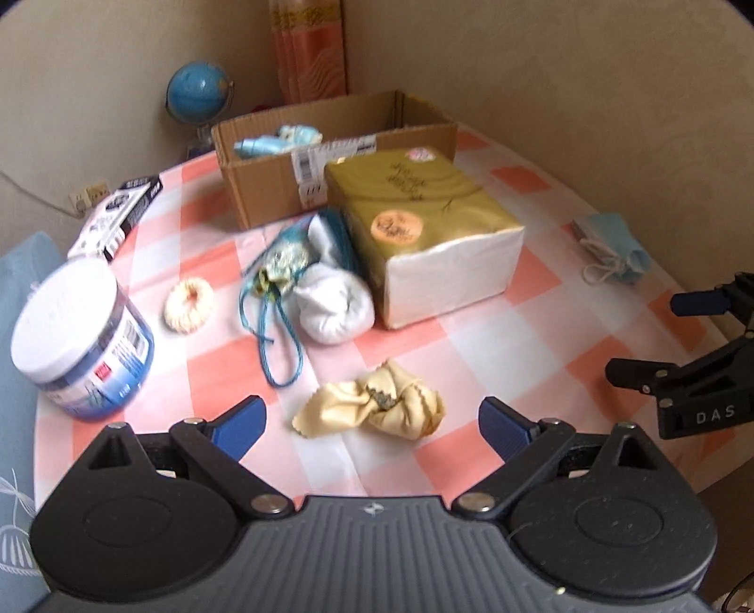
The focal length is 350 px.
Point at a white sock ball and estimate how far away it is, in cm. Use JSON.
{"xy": [335, 302], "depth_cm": 19.9}
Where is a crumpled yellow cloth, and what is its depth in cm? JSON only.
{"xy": [372, 406], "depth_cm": 17.0}
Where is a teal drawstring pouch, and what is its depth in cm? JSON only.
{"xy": [288, 260], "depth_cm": 23.9}
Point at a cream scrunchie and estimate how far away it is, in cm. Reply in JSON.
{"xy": [189, 302], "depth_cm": 24.7}
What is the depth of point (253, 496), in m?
0.062
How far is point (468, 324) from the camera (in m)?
0.227
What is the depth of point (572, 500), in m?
0.055
